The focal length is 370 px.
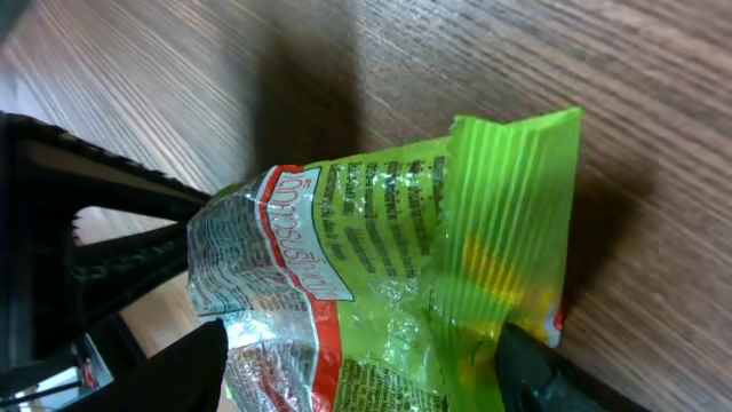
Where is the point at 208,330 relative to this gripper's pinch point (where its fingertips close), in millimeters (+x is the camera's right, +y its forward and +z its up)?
(-35, -9, 6)

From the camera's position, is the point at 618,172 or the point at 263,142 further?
the point at 263,142

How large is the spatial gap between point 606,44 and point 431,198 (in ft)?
0.153

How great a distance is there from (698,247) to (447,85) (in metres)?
0.063

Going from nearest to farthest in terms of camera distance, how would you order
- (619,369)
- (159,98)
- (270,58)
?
1. (619,369)
2. (270,58)
3. (159,98)

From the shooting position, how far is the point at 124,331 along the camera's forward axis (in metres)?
0.319

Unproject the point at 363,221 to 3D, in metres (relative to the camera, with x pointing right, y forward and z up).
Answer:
(0.000, 0.081, -0.004)

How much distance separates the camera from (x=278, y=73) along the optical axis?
0.436 feet

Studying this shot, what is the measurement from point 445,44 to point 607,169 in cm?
4.8

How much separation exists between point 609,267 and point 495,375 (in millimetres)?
37

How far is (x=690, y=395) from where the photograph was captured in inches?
3.10

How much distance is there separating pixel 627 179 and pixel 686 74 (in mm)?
21

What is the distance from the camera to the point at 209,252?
4.47 inches

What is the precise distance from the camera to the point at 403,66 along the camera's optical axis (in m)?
0.102

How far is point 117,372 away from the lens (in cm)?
29.7

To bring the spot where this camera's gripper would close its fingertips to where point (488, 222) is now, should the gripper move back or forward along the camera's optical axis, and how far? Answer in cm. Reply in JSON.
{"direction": "back", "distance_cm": 2.0}

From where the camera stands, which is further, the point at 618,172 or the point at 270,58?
the point at 270,58

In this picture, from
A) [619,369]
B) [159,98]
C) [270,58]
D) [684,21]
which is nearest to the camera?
[684,21]

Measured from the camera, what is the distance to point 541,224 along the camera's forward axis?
7.6 centimetres

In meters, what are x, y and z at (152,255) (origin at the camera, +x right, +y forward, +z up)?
(-0.081, 0.142, -0.020)

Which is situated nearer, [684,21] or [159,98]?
[684,21]

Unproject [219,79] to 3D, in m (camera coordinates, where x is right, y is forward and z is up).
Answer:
(-0.060, 0.156, 0.053)

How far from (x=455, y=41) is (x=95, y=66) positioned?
246 mm

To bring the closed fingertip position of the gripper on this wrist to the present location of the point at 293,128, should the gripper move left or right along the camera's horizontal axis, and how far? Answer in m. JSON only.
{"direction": "left", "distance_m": 0.025}

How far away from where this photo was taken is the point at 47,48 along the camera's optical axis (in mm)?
284

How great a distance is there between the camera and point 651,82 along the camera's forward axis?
70 millimetres

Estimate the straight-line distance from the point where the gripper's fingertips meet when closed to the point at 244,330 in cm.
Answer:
4.1
